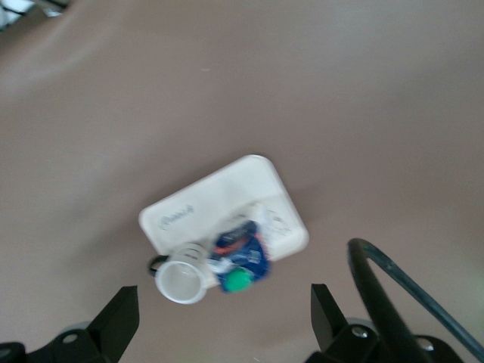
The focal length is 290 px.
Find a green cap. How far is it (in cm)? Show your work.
Location: (237, 280)
Endpoints: (226, 279), (252, 279)
Span in pixels = 252 − 226 = 26 px
True span ≈ 3.8 cm
Distance = focal length × true span ÷ span in pixels = 290 × 3.8 ÷ 26 = 42.4 cm
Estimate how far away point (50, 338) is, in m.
0.773
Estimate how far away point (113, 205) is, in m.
0.640
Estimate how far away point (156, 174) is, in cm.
60.8
